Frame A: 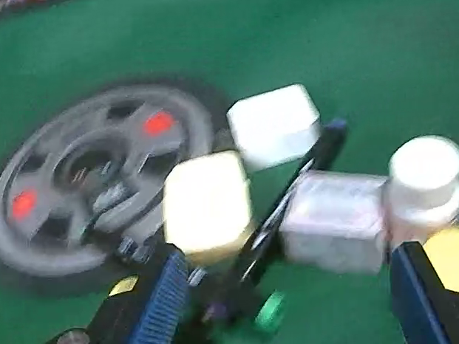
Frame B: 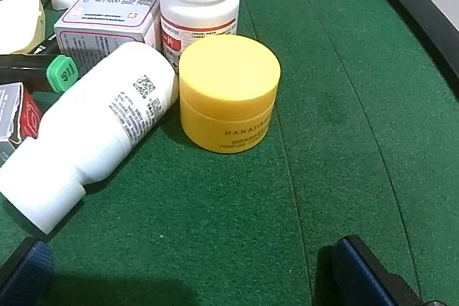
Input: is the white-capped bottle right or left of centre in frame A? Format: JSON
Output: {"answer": "right"}
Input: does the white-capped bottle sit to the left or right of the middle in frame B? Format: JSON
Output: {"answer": "left"}
